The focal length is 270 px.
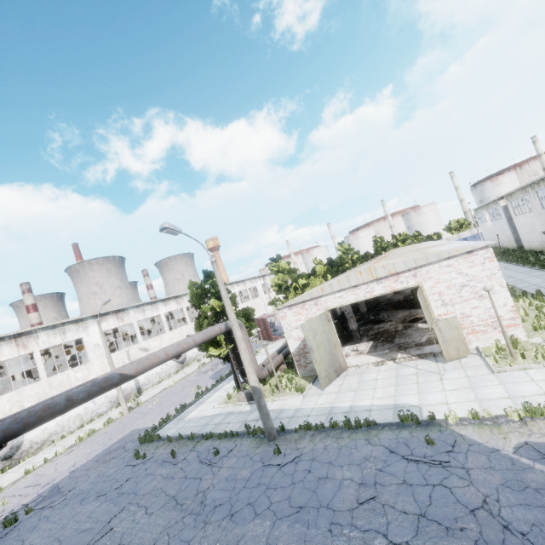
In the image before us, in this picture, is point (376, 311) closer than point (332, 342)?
No

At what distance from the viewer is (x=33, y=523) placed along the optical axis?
12242 mm

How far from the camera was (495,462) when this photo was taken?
7.43 m

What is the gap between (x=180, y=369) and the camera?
119ft

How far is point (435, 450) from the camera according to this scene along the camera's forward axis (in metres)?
8.54

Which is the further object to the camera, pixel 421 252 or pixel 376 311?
pixel 376 311

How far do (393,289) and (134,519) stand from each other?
15.7 meters

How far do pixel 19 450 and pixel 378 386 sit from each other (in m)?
27.4

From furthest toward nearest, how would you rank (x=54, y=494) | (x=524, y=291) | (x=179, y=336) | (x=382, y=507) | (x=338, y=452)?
(x=179, y=336)
(x=524, y=291)
(x=54, y=494)
(x=338, y=452)
(x=382, y=507)

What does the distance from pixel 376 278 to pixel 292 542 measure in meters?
12.4

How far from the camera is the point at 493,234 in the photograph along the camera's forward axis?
156 ft

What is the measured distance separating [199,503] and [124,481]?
564 centimetres

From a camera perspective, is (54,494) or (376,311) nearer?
(54,494)

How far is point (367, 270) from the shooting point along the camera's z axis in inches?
628

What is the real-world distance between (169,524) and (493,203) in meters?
53.4

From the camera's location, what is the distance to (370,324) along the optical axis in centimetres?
2625

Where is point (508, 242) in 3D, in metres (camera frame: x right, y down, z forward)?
(36.15, -4.62, 41.69)

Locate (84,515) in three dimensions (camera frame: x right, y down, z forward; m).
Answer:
(-7.92, 10.25, 11.49)

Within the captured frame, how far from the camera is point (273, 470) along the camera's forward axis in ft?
33.5

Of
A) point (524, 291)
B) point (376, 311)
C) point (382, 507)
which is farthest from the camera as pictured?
point (376, 311)

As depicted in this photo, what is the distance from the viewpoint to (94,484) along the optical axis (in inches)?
546

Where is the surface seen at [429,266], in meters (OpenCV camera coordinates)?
(8.52, -0.35, 14.77)

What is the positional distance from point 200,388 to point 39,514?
40.8 feet
